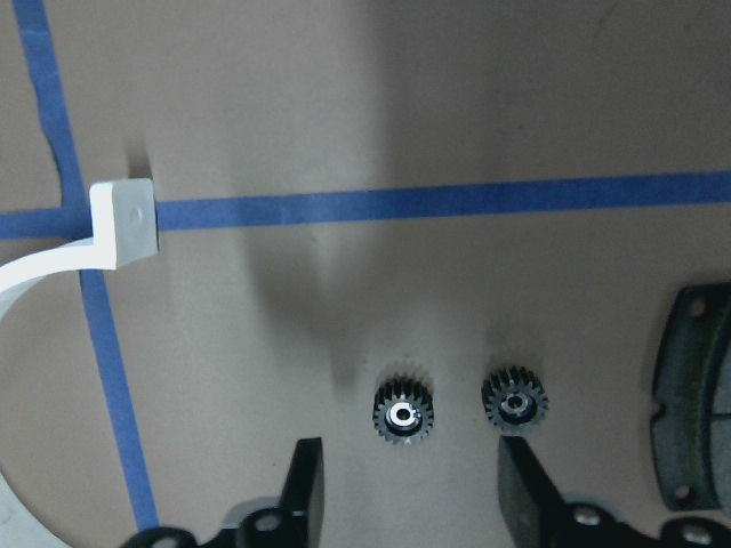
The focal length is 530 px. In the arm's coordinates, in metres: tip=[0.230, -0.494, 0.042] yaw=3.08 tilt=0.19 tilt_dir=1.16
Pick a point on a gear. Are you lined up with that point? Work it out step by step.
Gear: at (514, 396)
Where the gripper would land: (408, 397)
Gap right in the picture ≈ 0.039 m
Gap up in the picture ≈ 0.000 m
Picture right, in the arm's axes = (cos(yaw), sin(yaw)) = (cos(3.08), sin(3.08)) = (-0.998, 0.062)
Picture up, in the arm's axes = (-sin(yaw), cos(yaw)) = (-0.062, -0.998)
Move = gap right * picture right + gap up * picture up = 0.039 * (-0.998, 0.062) + 0.000 * (-0.062, -0.998) = (-0.039, 0.002) m
Goal = tip + move = (0.230, -0.494) + (-0.039, 0.002) = (0.191, -0.492) m
Distance to move = sqrt((-0.039)^2 + 0.002^2) = 0.039 m
Lined up (within 0.02 m)? 0.039 >= 0.02, so no
